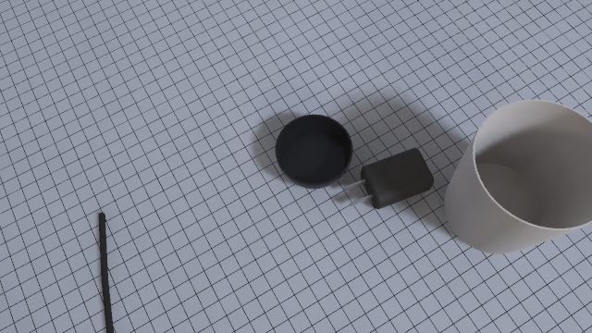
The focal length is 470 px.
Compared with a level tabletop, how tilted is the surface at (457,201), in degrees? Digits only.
86

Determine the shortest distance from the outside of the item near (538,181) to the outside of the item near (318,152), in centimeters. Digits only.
7

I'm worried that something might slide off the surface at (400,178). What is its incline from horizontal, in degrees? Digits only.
0

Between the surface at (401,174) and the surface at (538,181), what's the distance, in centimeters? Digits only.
10

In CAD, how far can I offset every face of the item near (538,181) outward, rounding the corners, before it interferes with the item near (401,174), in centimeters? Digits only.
1

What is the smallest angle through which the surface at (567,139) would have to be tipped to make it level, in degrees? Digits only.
87

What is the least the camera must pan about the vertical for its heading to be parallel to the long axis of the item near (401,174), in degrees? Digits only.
74

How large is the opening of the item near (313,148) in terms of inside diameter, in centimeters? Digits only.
6

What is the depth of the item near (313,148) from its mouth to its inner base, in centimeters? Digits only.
2

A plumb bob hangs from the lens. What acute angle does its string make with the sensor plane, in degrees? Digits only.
67

